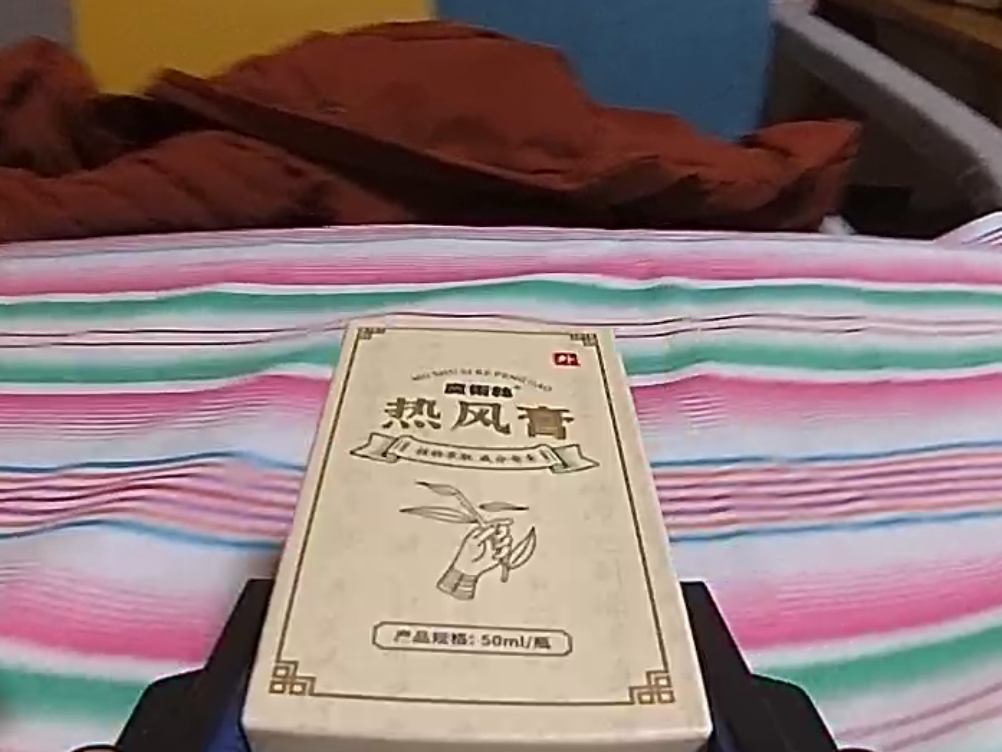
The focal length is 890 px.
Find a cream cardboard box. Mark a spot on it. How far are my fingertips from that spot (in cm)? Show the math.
Where the fingertips would meet: pixel (477, 614), depth ≈ 12.9 cm
Cream cardboard box: pixel (473, 708), depth ≈ 9.1 cm
Ahead = object depth − fingertip depth = 9.1 − 12.9 = -3.8 cm
Right of the fingertips ≈ -0.1 cm
Down from the fingertips ≈ 0.0 cm
Distance = √(ahead² + right² + down²) = √((-3.8)² + (-0.1)² + 0.0²) = 3.8 cm
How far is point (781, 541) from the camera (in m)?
0.235
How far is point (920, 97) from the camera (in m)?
0.661
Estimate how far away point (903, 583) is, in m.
0.221
